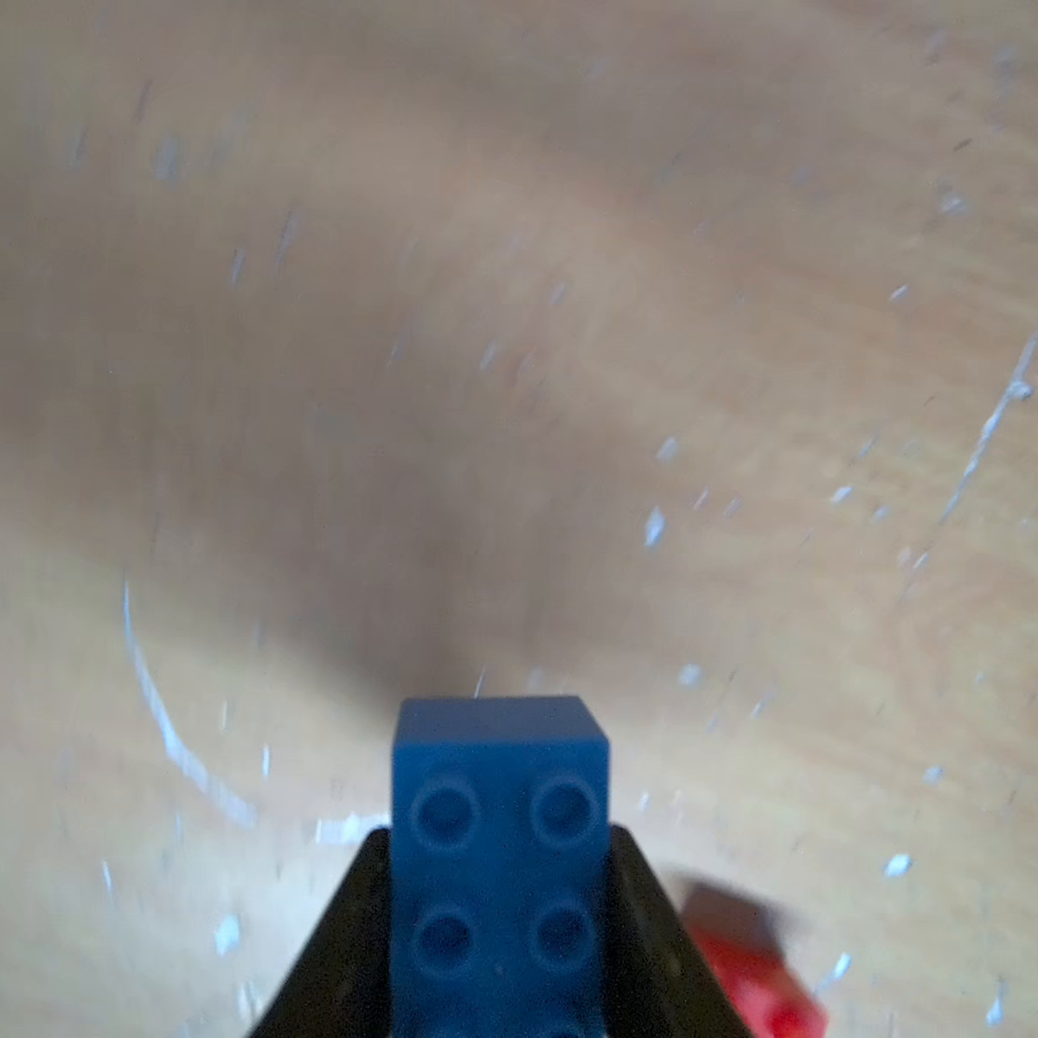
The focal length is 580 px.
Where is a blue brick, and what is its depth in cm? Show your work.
Position in the image: (498, 765)
Endpoints: (391, 866), (605, 867)
Size in pixels = sqrt((605 - 391)^2 + (867 - 866)^2) = 214 px
Real size: about 3.0 cm
Distance from the camera = focal length * real size / size in pixels = 580 * 3.0 / 214 = 8.1 cm
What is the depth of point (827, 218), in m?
0.17
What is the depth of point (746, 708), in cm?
15.9
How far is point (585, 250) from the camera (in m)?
0.16
